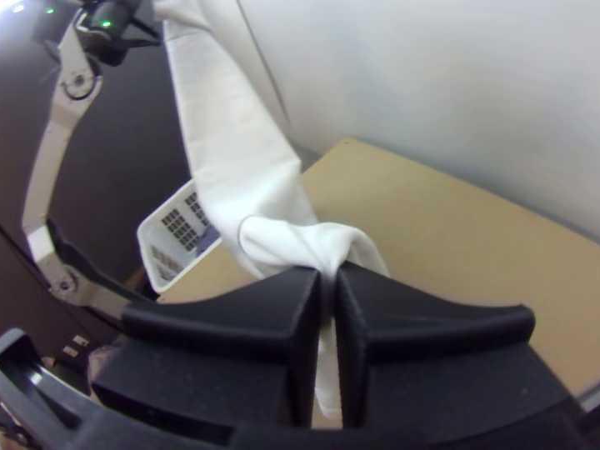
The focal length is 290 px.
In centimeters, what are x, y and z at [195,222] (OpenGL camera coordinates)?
(-43.1, 0.1, -112.7)

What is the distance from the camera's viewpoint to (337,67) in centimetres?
70.3

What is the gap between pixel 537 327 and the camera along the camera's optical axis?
0.338 meters

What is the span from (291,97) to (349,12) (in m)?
0.498

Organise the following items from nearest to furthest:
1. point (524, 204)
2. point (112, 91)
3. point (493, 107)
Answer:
point (493, 107) < point (524, 204) < point (112, 91)

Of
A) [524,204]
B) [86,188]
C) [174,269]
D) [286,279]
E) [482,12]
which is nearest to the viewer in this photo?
[286,279]

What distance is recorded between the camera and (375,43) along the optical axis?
1.804ft

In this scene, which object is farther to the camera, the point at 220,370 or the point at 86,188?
the point at 86,188

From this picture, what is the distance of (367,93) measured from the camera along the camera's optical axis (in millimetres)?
690

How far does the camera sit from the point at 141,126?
1335 mm

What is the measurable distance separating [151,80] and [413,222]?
144.3 centimetres

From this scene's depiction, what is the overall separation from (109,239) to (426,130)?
5.961 ft

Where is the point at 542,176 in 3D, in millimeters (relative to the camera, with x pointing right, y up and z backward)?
(503, 87, -433)

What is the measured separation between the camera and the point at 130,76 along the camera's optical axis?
1.157 m

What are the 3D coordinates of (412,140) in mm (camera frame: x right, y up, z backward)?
(293, 218, -682)

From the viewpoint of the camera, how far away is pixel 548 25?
0.746ft

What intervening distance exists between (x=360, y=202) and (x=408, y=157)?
0.705 feet

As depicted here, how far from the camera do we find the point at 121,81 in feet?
3.752

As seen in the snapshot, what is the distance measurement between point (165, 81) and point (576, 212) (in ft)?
5.779

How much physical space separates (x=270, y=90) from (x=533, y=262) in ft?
3.576

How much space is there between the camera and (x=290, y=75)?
0.903 meters

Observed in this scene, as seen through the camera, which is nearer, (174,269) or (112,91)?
(174,269)

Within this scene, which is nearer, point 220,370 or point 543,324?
point 220,370
